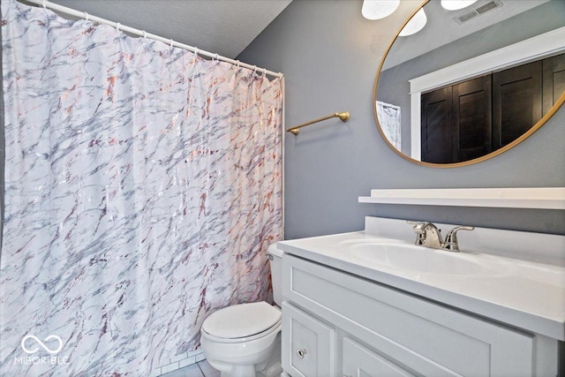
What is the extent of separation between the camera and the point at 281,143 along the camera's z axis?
6.49 ft

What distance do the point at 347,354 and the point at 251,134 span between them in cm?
146

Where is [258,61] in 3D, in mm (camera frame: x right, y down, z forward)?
(-208, -1087, 2262)

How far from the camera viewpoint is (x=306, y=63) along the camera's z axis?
1.72m

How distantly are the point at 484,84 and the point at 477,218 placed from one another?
47 cm

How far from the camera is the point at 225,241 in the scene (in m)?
1.74

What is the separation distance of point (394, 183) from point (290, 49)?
1.25m

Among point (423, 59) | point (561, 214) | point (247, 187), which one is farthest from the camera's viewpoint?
point (247, 187)

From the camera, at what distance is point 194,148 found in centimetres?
164

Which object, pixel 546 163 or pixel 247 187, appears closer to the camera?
pixel 546 163

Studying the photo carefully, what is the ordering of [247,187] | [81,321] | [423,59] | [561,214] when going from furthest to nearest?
1. [247,187]
2. [81,321]
3. [423,59]
4. [561,214]

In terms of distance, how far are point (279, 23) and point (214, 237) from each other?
1622 millimetres

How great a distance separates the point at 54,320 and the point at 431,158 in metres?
1.90

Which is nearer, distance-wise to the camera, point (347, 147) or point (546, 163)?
point (546, 163)

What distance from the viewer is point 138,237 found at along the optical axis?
145 centimetres

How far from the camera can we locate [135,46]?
1.46 m

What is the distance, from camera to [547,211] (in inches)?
30.9

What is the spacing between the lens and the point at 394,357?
61 centimetres

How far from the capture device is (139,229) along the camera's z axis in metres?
1.45

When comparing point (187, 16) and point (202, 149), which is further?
point (187, 16)

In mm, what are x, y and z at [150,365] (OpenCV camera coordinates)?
(-756, 1012, 1516)

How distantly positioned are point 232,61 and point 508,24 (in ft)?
4.83

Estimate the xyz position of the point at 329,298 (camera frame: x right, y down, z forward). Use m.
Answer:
(0.14, 0.33, 0.78)
